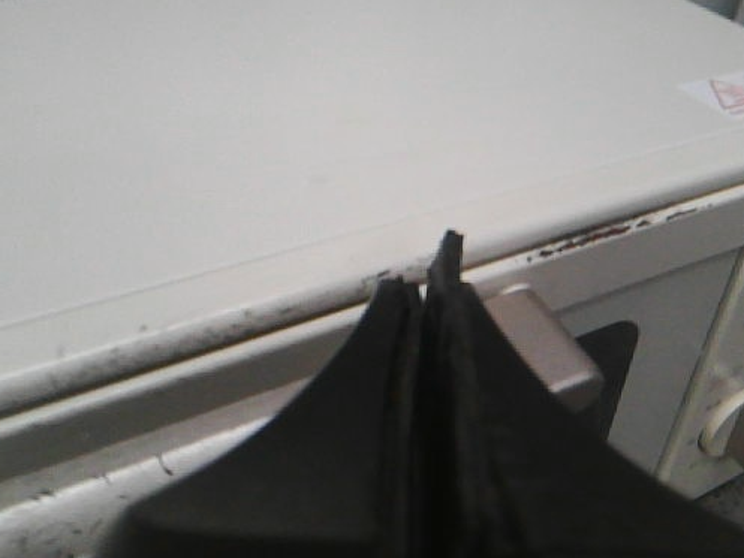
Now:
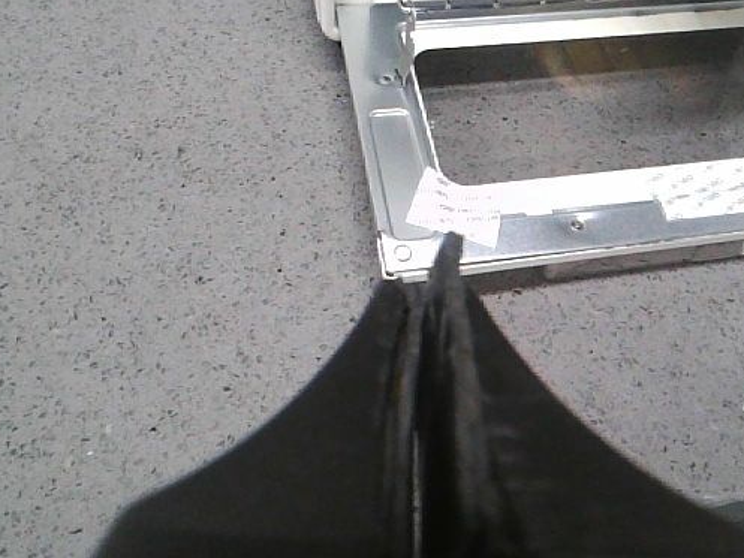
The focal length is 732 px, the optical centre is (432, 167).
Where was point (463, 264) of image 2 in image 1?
out of view
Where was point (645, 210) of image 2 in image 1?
out of view
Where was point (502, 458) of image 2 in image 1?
on the gripper
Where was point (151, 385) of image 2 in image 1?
out of view
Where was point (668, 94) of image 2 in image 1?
out of view
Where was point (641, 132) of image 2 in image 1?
out of view
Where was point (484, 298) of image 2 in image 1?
out of view
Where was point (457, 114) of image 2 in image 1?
out of view
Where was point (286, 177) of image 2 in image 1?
out of view
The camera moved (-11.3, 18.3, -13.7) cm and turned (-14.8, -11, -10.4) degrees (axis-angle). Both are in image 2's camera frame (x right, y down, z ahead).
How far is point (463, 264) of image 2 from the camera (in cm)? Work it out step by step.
Match in image 1: out of view, so can't triangulate
Estimated depth: about 28.6 cm
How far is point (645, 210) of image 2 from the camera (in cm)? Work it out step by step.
Match in image 1: out of view, so can't triangulate
Estimated depth: about 31.1 cm
